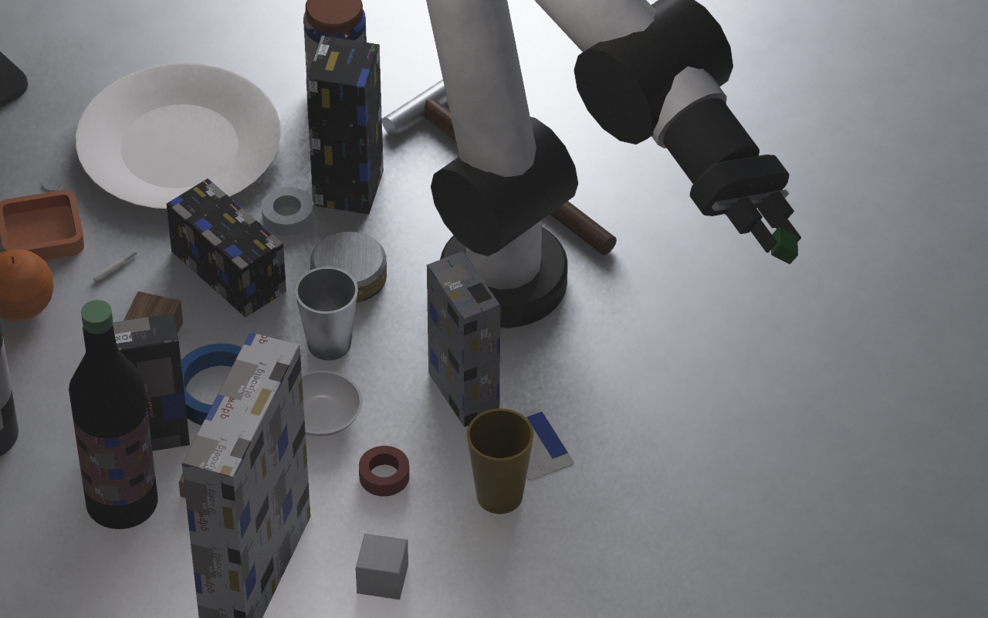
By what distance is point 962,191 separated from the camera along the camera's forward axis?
3656mm

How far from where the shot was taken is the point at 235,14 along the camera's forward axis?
3.848 m

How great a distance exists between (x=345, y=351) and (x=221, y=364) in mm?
136

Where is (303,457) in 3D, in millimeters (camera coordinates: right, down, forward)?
(-195, 152, 3253)

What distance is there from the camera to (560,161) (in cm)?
341.9

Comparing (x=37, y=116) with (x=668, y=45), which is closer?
(x=668, y=45)

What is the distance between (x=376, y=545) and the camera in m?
3.258

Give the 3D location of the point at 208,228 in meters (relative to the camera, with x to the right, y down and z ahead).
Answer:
(-0.315, -0.089, 3.504)

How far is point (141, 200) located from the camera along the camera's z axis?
3615 millimetres

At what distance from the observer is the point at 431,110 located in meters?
3.707

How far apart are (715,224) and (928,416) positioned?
35.7 centimetres

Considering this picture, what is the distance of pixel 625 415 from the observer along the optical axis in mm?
3433

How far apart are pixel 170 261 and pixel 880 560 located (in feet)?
2.859

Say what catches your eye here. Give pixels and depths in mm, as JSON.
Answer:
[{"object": "cup", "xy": [499, 458], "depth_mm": 3261}, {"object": "bottle", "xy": [112, 427], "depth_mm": 3204}]

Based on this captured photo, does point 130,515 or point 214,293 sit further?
point 214,293

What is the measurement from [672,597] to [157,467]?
56.8 centimetres

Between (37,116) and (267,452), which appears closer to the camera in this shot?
(267,452)

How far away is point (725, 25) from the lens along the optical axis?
3838mm
